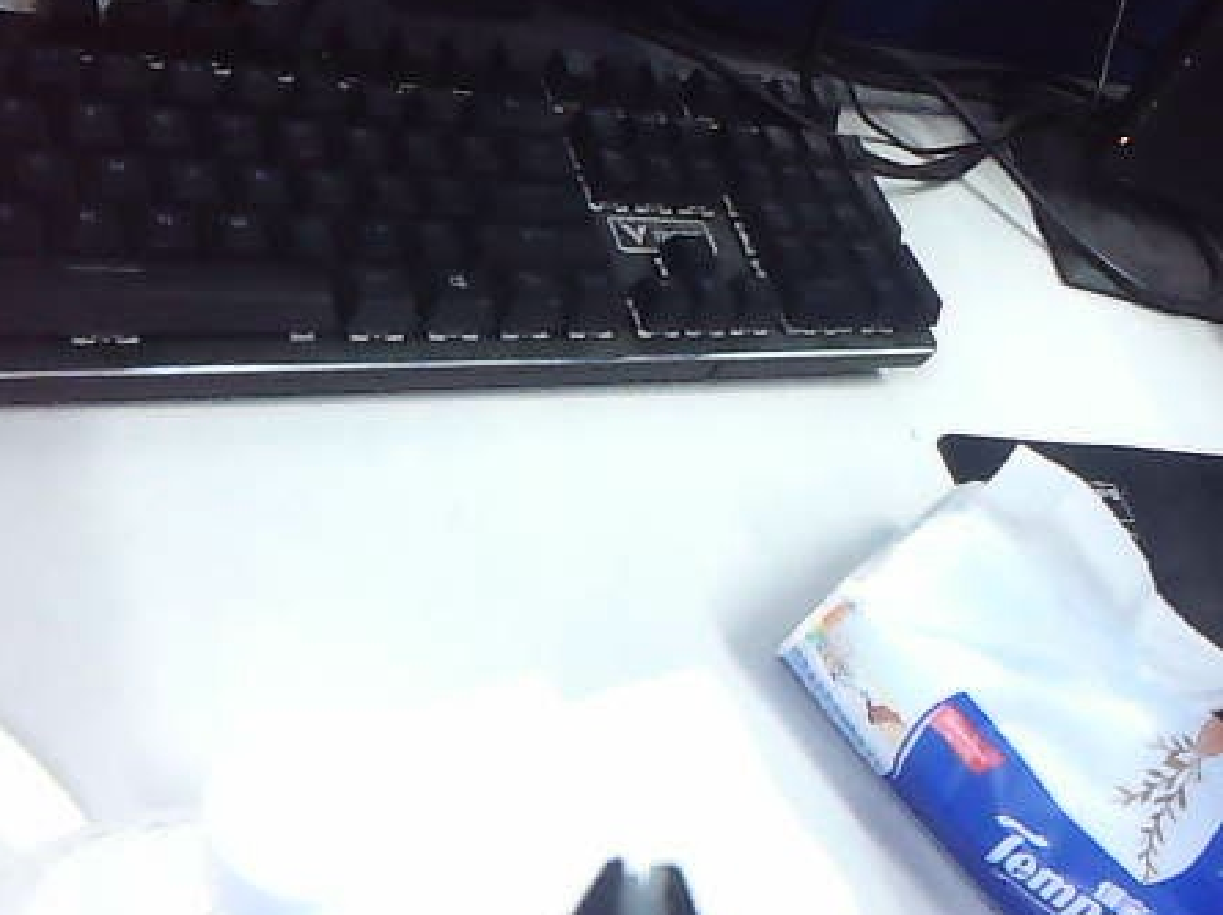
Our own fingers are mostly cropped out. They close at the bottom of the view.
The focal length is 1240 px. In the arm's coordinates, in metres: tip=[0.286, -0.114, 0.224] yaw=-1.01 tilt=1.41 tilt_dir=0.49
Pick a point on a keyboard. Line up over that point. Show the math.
Keyboard: at (130, 199)
Where the gripper would land: below the picture
Error right in the picture ~ -0.118 m
Error up in the picture ~ 0.246 m
Picture right, in the arm's axes = (cos(yaw), sin(yaw)) = (cos(-1.01), sin(-1.01)) = (0.532, -0.847)
Picture up, in the arm's axes = (-sin(yaw), cos(yaw)) = (0.847, 0.532)
Move = error right * picture right + error up * picture up = -0.118 * (0.532, -0.847) + 0.246 * (0.847, 0.532) = (0.146, 0.231) m
New position = tip + move = (0.286, -0.114) + (0.146, 0.231) = (0.432, 0.117) m
Distance to move = sqrt(0.146**2 + 0.231**2) = 0.273 m
Already lined up (within 0.02 m)? 0.273 >= 0.02, so no
